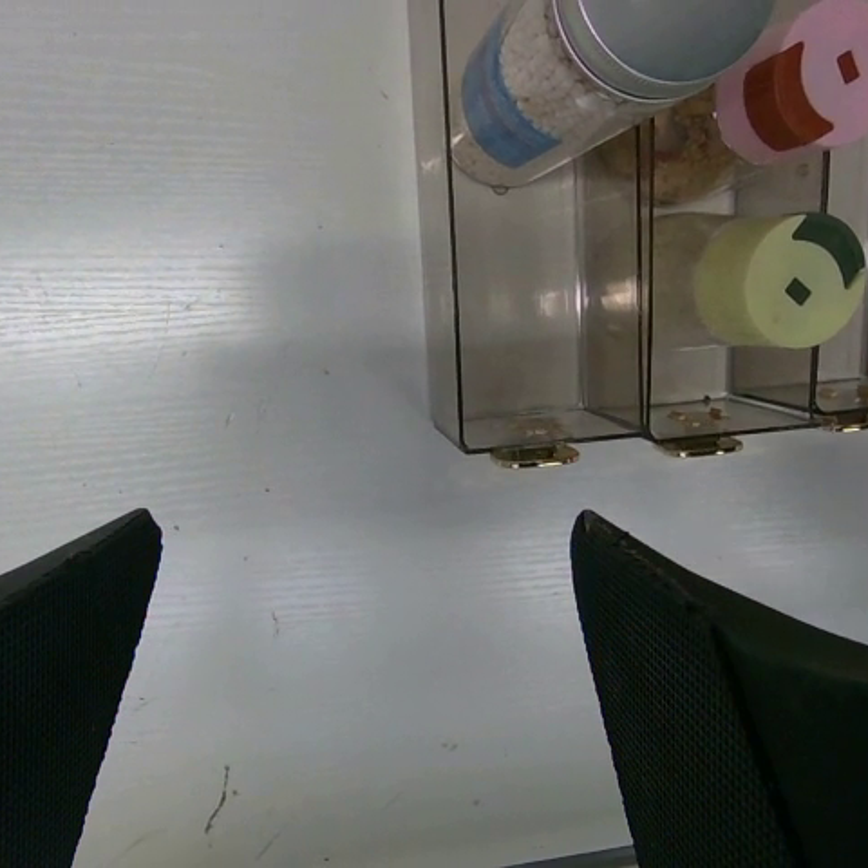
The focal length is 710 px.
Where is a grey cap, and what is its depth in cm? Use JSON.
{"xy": [651, 49], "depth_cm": 18.0}
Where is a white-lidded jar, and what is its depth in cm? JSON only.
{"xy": [563, 73], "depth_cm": 20.0}
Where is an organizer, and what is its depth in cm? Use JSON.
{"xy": [552, 353], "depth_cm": 35.1}
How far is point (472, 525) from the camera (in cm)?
36.2
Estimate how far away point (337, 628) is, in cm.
36.2
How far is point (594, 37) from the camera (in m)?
0.178
